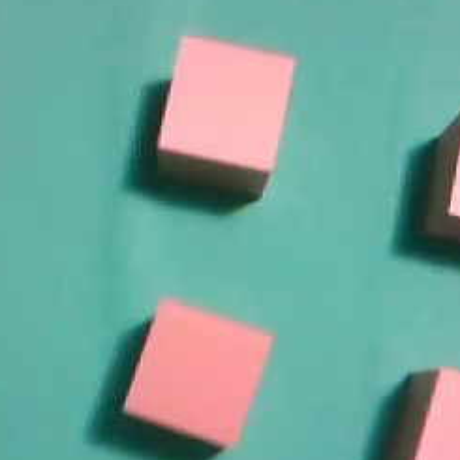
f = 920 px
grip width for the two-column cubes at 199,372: 3.1 centimeters.
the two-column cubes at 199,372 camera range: 23.2 centimeters.
